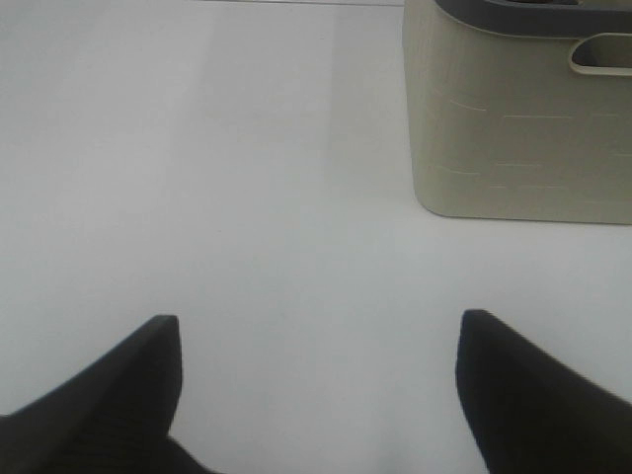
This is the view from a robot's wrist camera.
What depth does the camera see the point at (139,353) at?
Maybe 9.5 centimeters.
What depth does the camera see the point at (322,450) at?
Maybe 33.1 centimeters.
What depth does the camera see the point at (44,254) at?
Maybe 43.4 centimeters.
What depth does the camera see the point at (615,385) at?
Maybe 35.3 centimeters.
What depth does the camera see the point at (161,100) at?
Maybe 56.4 centimeters.
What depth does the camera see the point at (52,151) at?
Maybe 51.4 centimeters.
